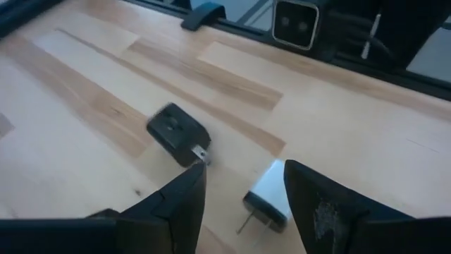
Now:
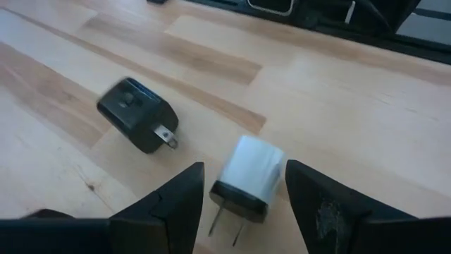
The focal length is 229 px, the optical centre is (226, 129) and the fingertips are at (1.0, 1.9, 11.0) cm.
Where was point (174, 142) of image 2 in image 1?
[208, 160]
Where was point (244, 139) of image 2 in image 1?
[275, 163]
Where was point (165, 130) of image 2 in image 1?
[201, 150]
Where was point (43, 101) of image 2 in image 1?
[95, 115]
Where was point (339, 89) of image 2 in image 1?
[350, 119]
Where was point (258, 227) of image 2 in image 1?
[276, 234]
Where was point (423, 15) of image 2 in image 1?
[432, 54]
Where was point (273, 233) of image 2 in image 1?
[290, 242]
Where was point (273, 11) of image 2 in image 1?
[295, 45]
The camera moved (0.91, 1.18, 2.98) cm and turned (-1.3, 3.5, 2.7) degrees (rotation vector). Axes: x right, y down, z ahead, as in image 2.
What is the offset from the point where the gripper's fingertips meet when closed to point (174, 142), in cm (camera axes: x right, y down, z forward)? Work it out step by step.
In image 1: (208, 160)
Lens distortion: small
Without the rotation = (208, 160) rotated by (1.3, -3.5, -2.7) degrees = (195, 156)
Disparity in x = 195 − 174 = 21 px
Pixels from centre = 195 − 226 = -31 px
Depth = (focal length × move right − pixels from centre × move ahead) / disparity = (229 × 0.91 − (-31) × 2.98) / 21 = (208.39 − (-92.38)) / 21 = 300.77 / 21 = 14.3 cm
Right of the camera = (x − centre x) × depth / focal length = (174 − 226) × 14.3 / 229 = -3.2 cm
Down from the camera = (y − centre y) × depth / focal length = (142 − 129) × 14.3 / 229 = 0.8 cm
From the fingertips = (right, down, depth) − fingertips = (-3.2, 0.8, 14.3) − (1.0, 1.9, 11.0) = (-4.2, -1.1, 3.3) cm
Would closing now pinch that exact spot? no
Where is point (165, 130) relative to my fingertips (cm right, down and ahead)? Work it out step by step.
In image 1: (201, 150)
Lens distortion: small
Without the rotation = (201, 150) rotated by (1.3, -3.5, -2.7) degrees = (188, 146)
Disparity in x = 188 − 165 = 23 px
Pixels from centre = 188 − 226 = -38 px
Depth = (focal length × move right − pixels from centre × move ahead) / disparity = (229 × 0.91 − (-38) × 2.98) / 23 = (208.39 − (-113.24)) / 23 = 321.63 / 23 = 14.0 cm
Right of the camera = (x − centre x) × depth / focal length = (165 − 226) × 14.0 / 229 = -3.7 cm
Down from the camera = (y − centre y) × depth / focal length = (130 − 129) × 14.0 / 229 = 0.1 cm
From the fingertips = (right, down, depth) − fingertips = (-3.7, 0.1, 14.0) − (1.0, 1.9, 11.0) = (-4.7, -1.8, 3.0) cm
Would closing now pinch that exact spot? no
